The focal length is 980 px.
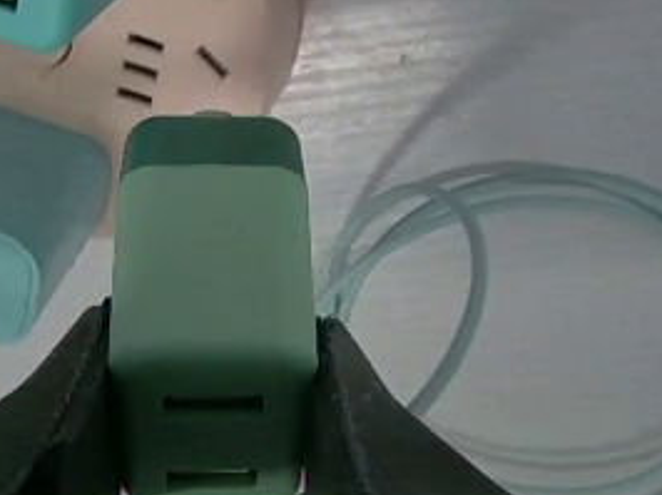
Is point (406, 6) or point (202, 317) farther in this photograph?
point (406, 6)

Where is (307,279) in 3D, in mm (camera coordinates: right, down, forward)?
(-3, 4, 130)

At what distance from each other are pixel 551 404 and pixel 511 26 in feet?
0.353

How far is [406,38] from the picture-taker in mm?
219

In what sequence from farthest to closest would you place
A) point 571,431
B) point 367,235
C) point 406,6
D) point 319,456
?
point 571,431
point 367,235
point 406,6
point 319,456

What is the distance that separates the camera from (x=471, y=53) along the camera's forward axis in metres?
0.219

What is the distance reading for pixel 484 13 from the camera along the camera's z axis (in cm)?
21.3

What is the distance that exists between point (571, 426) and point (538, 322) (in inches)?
1.42

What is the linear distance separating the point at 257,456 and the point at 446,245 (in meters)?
0.126

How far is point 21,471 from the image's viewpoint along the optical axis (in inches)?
3.32

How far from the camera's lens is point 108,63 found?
0.200 meters

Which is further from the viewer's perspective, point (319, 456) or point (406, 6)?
point (406, 6)

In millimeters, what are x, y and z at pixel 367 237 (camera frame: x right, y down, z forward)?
(9, -3, 248)

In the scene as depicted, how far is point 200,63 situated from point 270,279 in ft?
0.278

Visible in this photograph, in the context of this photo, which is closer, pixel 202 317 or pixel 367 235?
pixel 202 317

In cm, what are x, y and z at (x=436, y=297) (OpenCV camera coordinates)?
(2.7, 1.3, 25.5)

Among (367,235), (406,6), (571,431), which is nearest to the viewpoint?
(406,6)

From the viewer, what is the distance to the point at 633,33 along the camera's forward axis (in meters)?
0.211

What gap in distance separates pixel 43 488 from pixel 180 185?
5.8 centimetres

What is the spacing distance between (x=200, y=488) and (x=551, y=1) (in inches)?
5.18

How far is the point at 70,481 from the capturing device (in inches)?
3.60

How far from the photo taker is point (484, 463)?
28.4cm

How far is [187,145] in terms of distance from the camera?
5.43 inches
